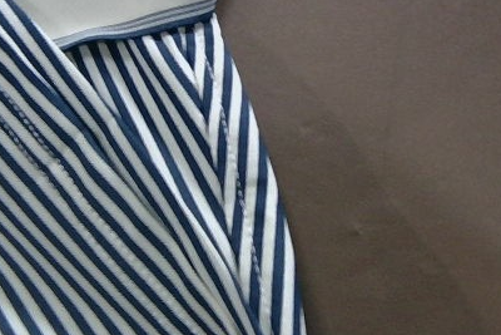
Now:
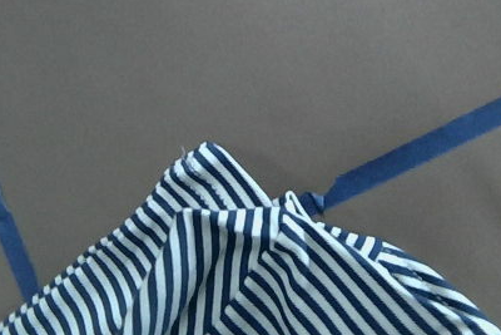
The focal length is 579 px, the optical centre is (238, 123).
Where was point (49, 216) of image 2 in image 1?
out of view
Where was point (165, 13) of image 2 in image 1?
out of view
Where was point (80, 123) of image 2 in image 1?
out of view
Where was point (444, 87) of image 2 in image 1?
out of view
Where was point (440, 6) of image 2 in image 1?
out of view
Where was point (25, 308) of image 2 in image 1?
out of view
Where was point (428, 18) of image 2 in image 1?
out of view
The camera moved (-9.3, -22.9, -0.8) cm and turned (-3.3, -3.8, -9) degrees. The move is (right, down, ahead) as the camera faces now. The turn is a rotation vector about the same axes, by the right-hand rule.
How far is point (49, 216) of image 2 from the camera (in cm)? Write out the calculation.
In image 1: out of view, so can't triangulate
Depth ≈ 25.3 cm
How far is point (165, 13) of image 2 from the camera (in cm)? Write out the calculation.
In image 1: out of view, so can't triangulate
Depth ≈ 25.4 cm
